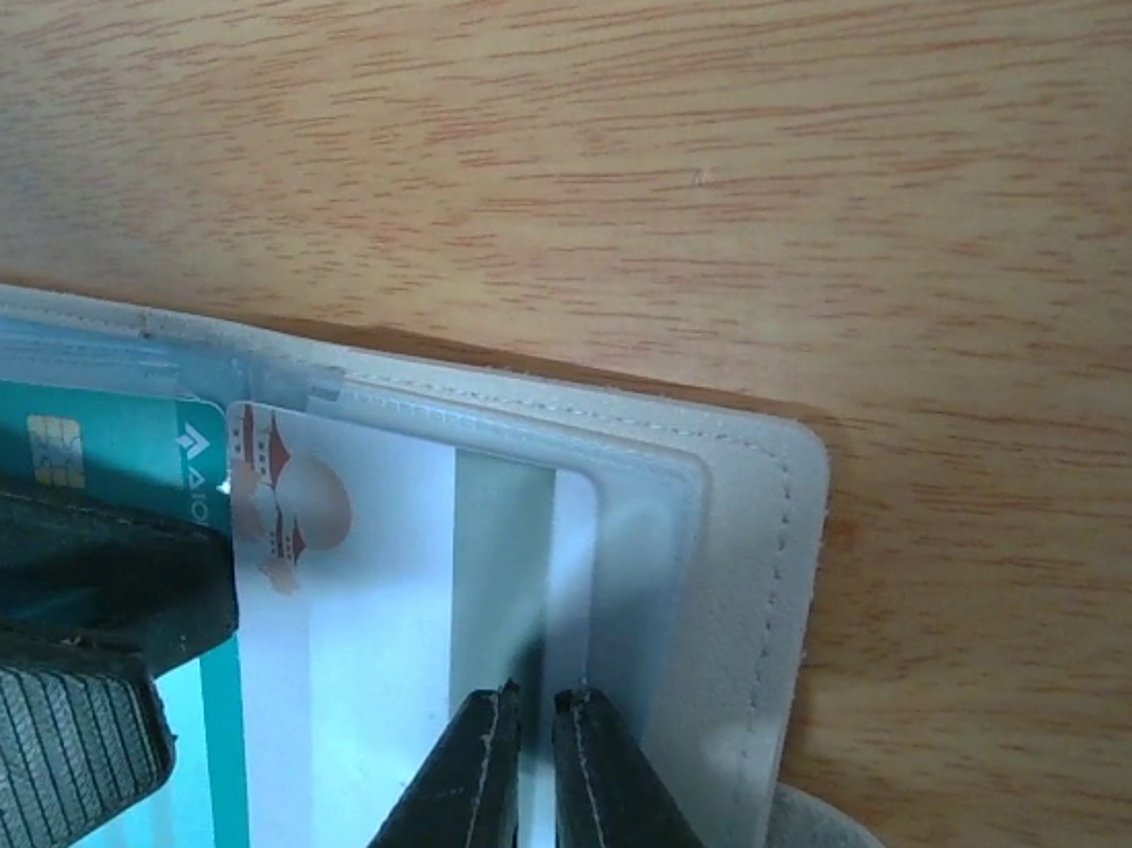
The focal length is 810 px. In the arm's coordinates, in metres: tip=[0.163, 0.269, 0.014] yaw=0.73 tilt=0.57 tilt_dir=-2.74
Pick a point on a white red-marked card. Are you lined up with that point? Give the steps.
White red-marked card: pixel (363, 639)
Spot straight below the gripper: (541, 729)
Offset right in the image: about -0.028 m
Offset up in the image: about 0.005 m
Image right, in the arm's axes = (cos(yaw), sin(yaw)) = (cos(0.73), sin(0.73)) = (0.745, 0.667)
Image up, in the arm's axes = (-sin(yaw), cos(yaw)) = (-0.667, 0.745)
Move = offset right * image right + offset up * image up = -0.028 * (0.745, 0.667) + 0.005 * (-0.667, 0.745) = (-0.024, -0.015) m
Target = tip + move = (0.163, 0.269) + (-0.024, -0.015) = (0.139, 0.254) m
Length of the move = sqrt((-0.024)^2 + (-0.015)^2) = 0.028 m
Lined up (within 0.02 m)? 0.028 >= 0.02, so no
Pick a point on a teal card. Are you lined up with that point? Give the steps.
Teal card: pixel (23, 443)
Spot straight below the gripper: (541, 729)
Offset right in the image: about -0.079 m
Offset up in the image: about 0.028 m
Image right, in the arm's axes = (cos(yaw), sin(yaw)) = (cos(0.73), sin(0.73)) = (0.745, 0.667)
Image up, in the arm's axes = (-sin(yaw), cos(yaw)) = (-0.667, 0.745)
Move = offset right * image right + offset up * image up = -0.079 * (0.745, 0.667) + 0.028 * (-0.667, 0.745) = (-0.078, -0.032) m
Target = tip + move = (0.163, 0.269) + (-0.078, -0.032) = (0.085, 0.237) m
Length of the move = sqrt((-0.078)^2 + (-0.032)^2) = 0.084 m
Lined up (within 0.02 m)? 0.084 >= 0.02, so no
